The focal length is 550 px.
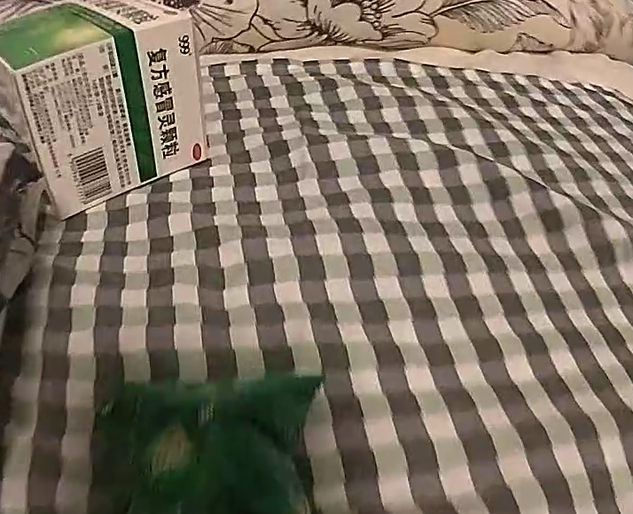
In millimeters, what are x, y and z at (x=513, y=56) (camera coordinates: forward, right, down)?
(412, 166, -170)

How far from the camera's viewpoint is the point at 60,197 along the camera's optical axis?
8.34 inches

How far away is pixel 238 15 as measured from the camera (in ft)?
1.101

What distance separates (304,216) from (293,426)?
0.104 metres

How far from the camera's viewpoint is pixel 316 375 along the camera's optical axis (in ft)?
0.531

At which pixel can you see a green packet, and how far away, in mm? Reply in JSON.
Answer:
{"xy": [207, 489], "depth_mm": 114}

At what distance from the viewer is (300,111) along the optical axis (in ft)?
0.927

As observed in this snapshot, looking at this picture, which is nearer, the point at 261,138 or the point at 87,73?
the point at 87,73

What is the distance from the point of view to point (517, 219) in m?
0.232

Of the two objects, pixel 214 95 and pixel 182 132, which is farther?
pixel 214 95

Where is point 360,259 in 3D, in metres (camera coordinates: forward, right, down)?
(0.209, 0.017, 0.001)

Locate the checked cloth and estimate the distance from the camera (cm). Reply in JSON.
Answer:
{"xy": [518, 323], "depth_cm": 19.4}

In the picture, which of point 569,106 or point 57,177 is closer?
point 57,177

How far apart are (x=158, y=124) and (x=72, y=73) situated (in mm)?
48

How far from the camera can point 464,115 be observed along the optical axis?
286 mm

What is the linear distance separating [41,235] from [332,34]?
0.812 ft

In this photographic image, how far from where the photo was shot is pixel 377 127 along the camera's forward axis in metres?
0.272

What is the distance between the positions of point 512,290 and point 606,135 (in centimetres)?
15.6

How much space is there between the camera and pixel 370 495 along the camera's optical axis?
0.141 metres
